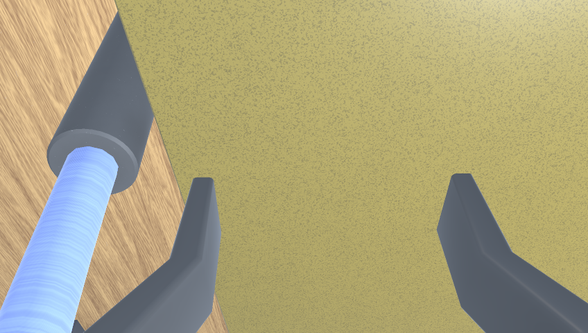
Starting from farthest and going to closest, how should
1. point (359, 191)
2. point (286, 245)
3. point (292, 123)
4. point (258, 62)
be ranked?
point (286, 245)
point (359, 191)
point (292, 123)
point (258, 62)

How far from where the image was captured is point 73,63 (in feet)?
4.819

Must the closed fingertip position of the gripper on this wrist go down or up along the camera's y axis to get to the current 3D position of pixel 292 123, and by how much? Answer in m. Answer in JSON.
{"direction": "up", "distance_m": 0.055}

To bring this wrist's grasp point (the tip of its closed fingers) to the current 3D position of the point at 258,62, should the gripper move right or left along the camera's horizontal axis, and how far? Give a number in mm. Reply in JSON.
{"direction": "left", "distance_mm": 43}

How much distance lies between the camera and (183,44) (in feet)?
1.476

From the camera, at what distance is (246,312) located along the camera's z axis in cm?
73.6

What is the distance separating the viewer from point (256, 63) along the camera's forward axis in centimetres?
46.6

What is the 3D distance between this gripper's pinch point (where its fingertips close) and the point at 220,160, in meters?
0.412

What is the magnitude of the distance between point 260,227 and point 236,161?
110 millimetres

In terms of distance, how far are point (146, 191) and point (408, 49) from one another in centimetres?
151.1

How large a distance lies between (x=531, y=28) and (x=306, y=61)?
0.677 ft

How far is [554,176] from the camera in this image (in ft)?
1.904

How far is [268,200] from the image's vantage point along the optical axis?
1.921 feet

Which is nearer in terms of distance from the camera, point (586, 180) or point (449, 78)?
point (449, 78)

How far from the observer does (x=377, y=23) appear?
445mm

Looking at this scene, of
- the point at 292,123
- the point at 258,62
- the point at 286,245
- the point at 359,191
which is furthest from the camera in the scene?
the point at 286,245

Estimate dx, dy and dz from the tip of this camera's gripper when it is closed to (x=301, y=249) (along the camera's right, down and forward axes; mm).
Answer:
(-1, 96, 506)

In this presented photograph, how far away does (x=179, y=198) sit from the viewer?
184.9 cm

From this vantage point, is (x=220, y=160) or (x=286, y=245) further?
(x=286, y=245)

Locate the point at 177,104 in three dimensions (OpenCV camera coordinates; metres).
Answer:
(-0.114, -0.061, 0.492)

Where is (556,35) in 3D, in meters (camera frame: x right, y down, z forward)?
(0.241, -0.121, 0.461)

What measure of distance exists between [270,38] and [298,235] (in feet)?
0.886

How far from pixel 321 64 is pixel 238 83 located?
8.1 cm

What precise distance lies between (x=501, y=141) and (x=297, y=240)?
0.267m

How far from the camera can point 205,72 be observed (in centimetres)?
47.0

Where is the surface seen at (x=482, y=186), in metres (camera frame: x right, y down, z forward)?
(0.221, 0.024, 0.586)
